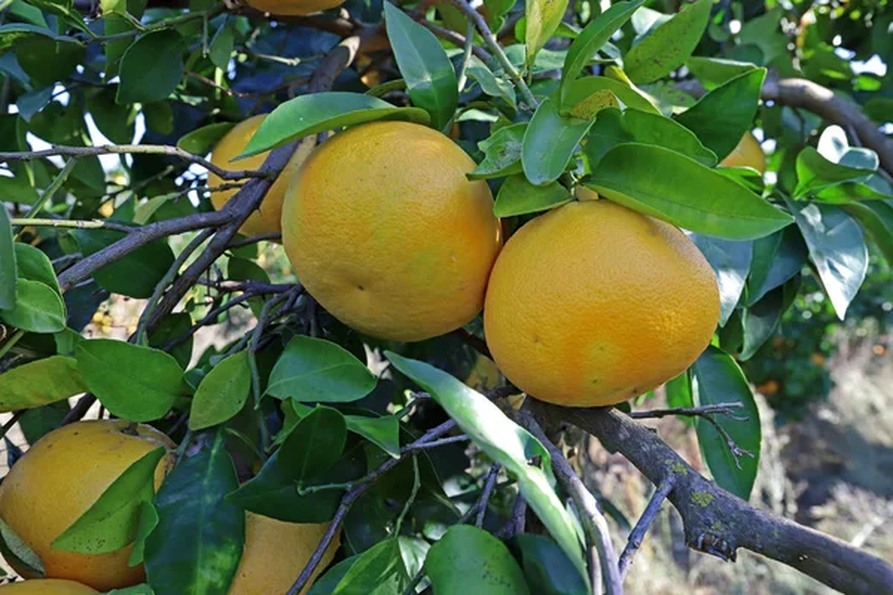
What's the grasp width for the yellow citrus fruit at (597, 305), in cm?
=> It measures about 10.9 cm.
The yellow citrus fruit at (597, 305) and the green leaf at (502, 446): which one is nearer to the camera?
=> The green leaf, I think.
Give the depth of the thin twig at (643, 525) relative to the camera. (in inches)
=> About 20.3 in from the camera.
